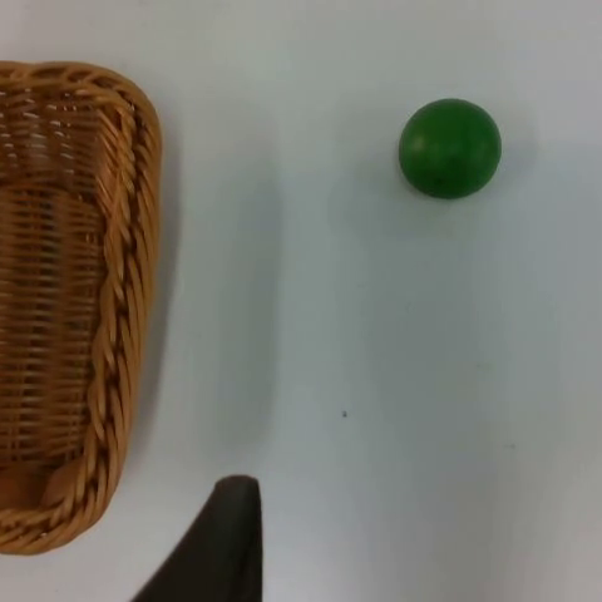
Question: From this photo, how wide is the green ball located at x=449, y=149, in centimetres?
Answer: 4 centimetres.

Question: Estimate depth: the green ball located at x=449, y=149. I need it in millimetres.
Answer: 331 millimetres.

